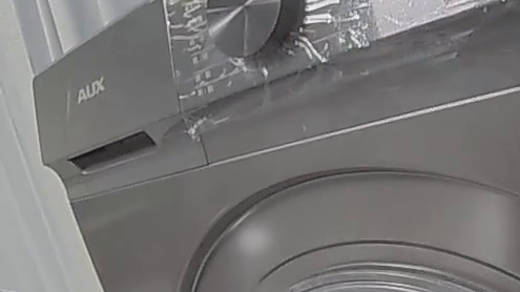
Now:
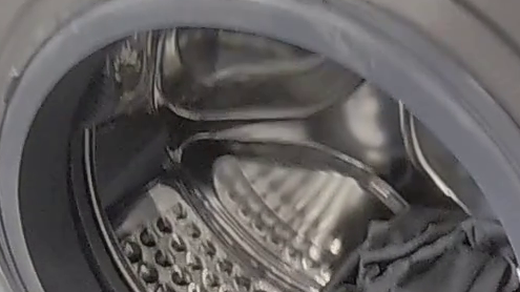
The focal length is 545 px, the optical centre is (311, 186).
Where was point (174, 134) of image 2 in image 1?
hidden
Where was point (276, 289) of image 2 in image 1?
out of view
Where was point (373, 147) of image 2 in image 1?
out of view
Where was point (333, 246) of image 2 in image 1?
out of view
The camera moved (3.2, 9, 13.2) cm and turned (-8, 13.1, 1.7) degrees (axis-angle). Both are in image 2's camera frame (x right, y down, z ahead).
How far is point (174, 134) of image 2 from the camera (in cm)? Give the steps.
Match in image 1: hidden, so can't triangulate
Estimated depth ≈ 61.0 cm
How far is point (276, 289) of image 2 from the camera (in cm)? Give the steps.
Match in image 1: out of view, so can't triangulate
Estimated depth ≈ 61.7 cm
